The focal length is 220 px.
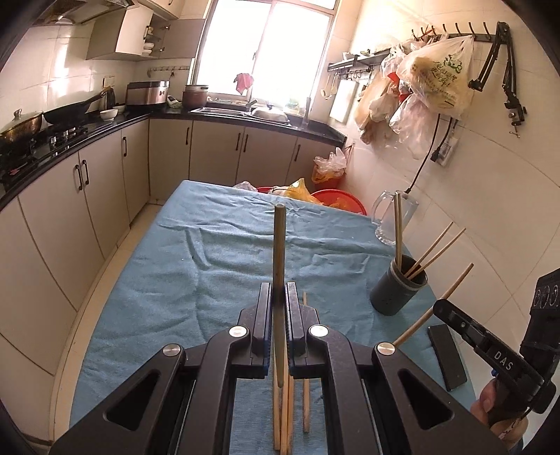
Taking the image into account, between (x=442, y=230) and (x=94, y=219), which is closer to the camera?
(x=442, y=230)

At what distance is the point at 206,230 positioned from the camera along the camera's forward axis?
432 mm

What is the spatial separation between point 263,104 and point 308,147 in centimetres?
53.1

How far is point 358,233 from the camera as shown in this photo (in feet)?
1.932

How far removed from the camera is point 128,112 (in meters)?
1.092

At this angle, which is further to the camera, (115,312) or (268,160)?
(268,160)

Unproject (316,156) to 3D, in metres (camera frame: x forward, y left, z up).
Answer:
(1.463, -0.273, 0.554)

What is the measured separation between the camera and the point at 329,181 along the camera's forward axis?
135.6 cm

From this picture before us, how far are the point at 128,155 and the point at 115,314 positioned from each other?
1249 millimetres

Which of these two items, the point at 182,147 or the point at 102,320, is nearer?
the point at 102,320

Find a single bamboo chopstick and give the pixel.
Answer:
[279,252]

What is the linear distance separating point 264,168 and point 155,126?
879 millimetres

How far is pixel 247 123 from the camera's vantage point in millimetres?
1298

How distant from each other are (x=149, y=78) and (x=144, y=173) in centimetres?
101.2

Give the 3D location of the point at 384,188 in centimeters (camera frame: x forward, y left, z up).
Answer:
(92.2, -50.6, 21.6)

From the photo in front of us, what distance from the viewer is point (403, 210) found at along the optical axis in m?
0.526

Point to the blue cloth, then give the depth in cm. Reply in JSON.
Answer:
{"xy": [174, 280], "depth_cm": 31.9}

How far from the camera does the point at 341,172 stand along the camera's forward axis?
1.309m

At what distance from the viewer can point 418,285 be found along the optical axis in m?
0.309
